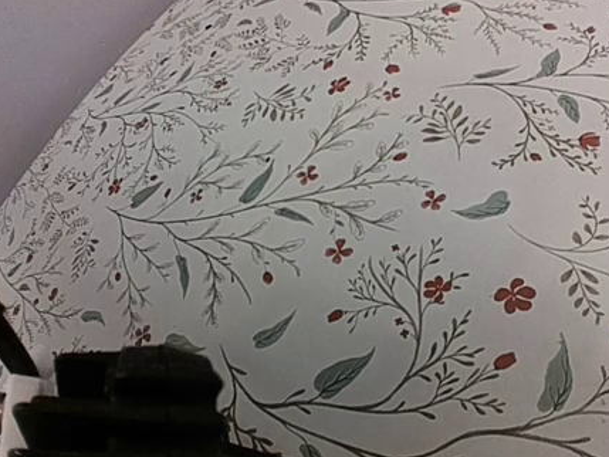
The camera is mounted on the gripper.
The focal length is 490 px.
the spot at (x=433, y=112) camera distance - 11in
nearest pick (the spot at (x=134, y=134), the spot at (x=358, y=409)) - the spot at (x=358, y=409)
larger camera distance the spot at (x=281, y=169) or the spot at (x=501, y=246) - the spot at (x=281, y=169)
camera depth of the spot at (x=283, y=195) - 11in
camera-to-spot at (x=484, y=136) distance - 10in
